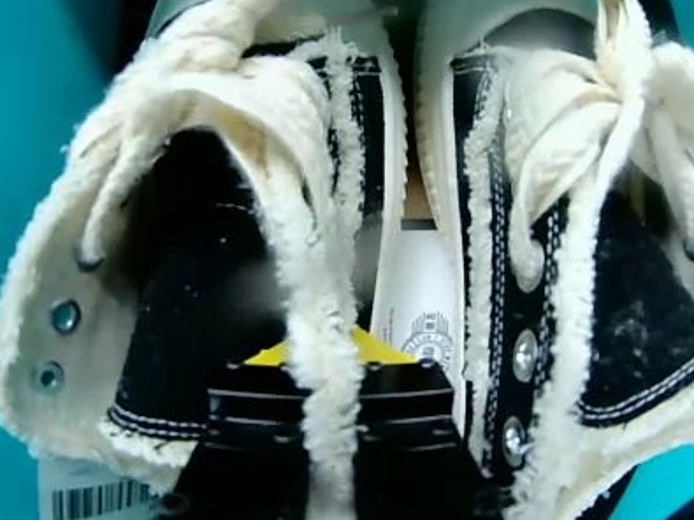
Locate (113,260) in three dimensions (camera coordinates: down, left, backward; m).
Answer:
(0.003, 0.061, -0.084)

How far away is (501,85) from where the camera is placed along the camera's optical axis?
0.082 metres

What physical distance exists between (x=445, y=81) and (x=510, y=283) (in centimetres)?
6.6

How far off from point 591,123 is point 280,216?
67mm

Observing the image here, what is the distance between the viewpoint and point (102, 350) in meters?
0.086

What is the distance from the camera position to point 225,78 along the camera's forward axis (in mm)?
64

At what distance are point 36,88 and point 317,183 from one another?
0.296 ft

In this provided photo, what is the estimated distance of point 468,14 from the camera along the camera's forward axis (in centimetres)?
9.1

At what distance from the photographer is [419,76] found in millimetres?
119

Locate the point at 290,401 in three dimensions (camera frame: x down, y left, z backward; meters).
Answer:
(0.028, 0.011, -0.069)

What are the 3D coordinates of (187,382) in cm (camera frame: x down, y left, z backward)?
(3.1, 3.7, -7.9)

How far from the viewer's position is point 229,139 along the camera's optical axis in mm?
65

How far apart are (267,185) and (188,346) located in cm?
4.6

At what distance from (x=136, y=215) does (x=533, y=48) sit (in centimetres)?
12.1

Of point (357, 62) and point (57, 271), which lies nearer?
point (57, 271)

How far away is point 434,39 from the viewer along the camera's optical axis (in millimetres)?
104

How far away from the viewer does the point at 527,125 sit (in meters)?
0.071

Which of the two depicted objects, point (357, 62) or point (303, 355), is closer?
point (303, 355)

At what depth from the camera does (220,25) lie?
0.066 metres

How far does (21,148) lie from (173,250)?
5.5 centimetres
